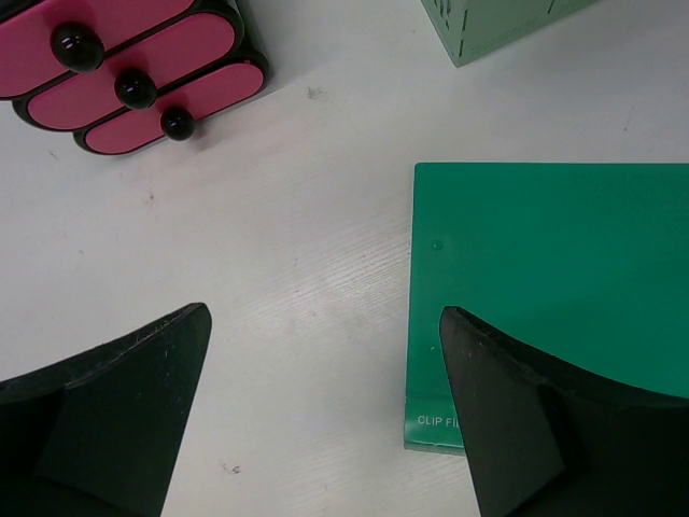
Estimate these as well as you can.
Of the point at (298, 40) and the point at (50, 443), the camera is closer to the point at (50, 443).
Of the point at (547, 164) and the point at (15, 121), the camera is closer to the point at (547, 164).
Of the point at (168, 403) and the point at (278, 380), the camera is closer to the point at (168, 403).
The z-distance from the camera to the point at (116, 242) is 42.5 centimeters.
The Euclidean distance from the point at (116, 242) to the point at (547, 164) measures 41.3 centimeters.
The point at (298, 40) and the point at (15, 121) are 33.2 centimeters apart.
